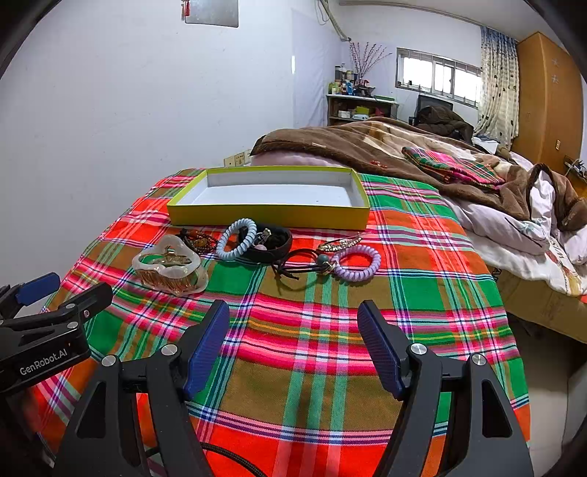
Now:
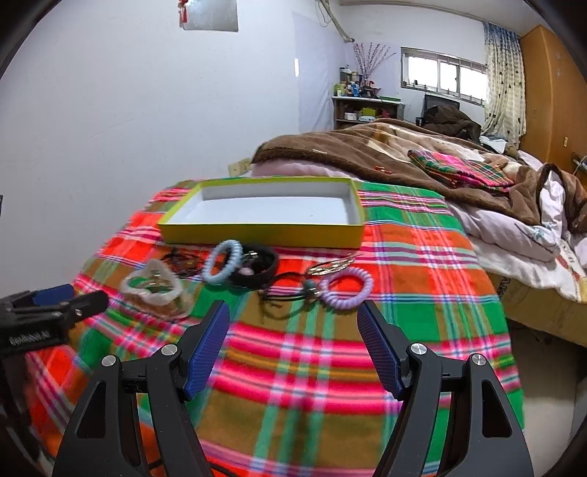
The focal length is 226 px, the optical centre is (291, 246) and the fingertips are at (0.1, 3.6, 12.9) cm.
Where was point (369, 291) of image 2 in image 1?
[378, 266]
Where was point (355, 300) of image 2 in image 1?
[366, 272]
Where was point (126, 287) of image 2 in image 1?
[138, 263]
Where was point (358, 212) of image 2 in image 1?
[361, 198]
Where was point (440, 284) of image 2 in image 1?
[439, 262]
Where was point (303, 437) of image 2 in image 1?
[329, 400]
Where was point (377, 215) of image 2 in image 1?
[378, 202]
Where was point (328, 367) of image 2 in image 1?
[347, 333]
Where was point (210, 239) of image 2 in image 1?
[219, 220]
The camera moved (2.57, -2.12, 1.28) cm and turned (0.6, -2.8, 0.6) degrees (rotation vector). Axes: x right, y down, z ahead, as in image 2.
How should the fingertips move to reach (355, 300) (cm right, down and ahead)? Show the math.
Same point in image 1: (366, 272)
Lens distortion: small
Without the rotation = (366, 272) rotated by (-0.6, 2.8, -0.6) degrees = (379, 274)
Disparity in y = 274 − 300 = -26 px
Pixels from centre = 274 − 246 = 28 px
Depth = (focal length × move down − pixels from centre × move ahead) ÷ disparity = (226 × (-2.12) − 28 × 1.28) ÷ (-26) = (-479.12 − 35.84) ÷ (-26) = -514.96 ÷ (-26) = 19.8 cm
Right of the camera ≈ 5.8 cm
Down from the camera ≈ 5.0 cm
Offset = (right, down, depth) − fingertips = (5.8, 5.0, 19.8) − (0.1, 3.6, 12.9) = (5.7, 1.4, 6.9) cm
If I closed now, would that point be between the fingertips? no
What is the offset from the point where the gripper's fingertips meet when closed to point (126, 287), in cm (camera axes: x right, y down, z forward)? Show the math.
Same point in image 1: (138, 263)
Lens distortion: too large to triangulate
Depth by eye ≈ 18.8 cm
Right of the camera ≈ -17.3 cm
Down from the camera ≈ 4.4 cm
Offset = (right, down, depth) − fingertips = (-17.3, 4.4, 18.8) − (0.1, 3.6, 12.9) = (-17.4, 0.8, 5.9) cm
If I closed now, would that point be between the fingertips? no
